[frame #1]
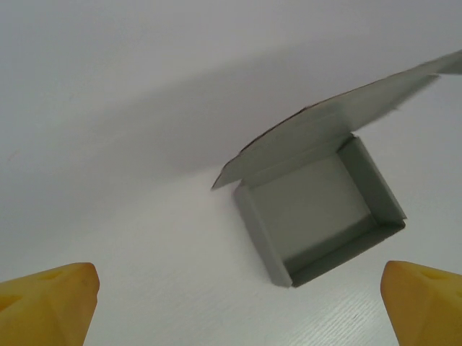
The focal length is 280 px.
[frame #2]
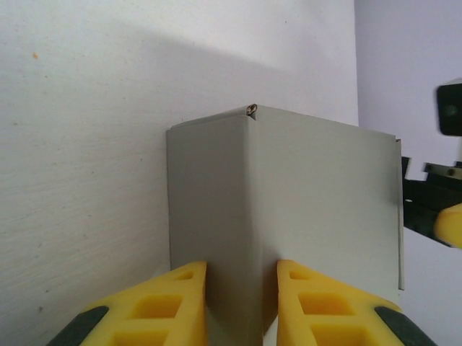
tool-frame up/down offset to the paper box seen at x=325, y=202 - Up 1.4 cm
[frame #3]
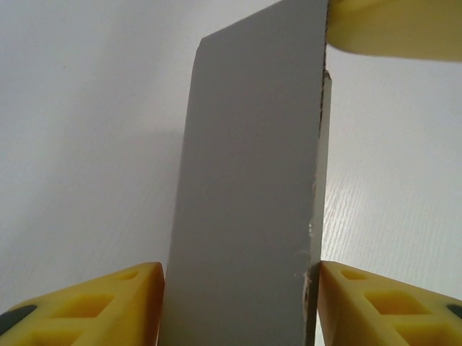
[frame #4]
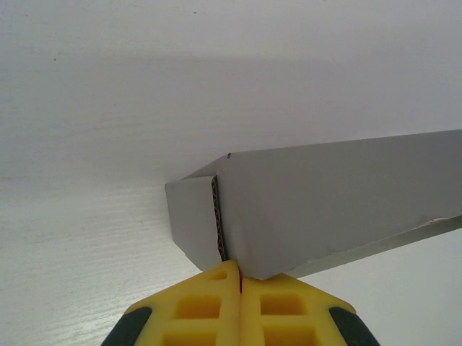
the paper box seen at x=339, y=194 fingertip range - 4.5 cm
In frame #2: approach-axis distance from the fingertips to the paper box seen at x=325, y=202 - 2.4 cm
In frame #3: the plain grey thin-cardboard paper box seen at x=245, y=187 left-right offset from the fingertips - Right 0.3 cm
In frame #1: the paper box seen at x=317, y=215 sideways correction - Right 9.5 cm
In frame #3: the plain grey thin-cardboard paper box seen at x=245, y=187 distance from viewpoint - 8.1 cm
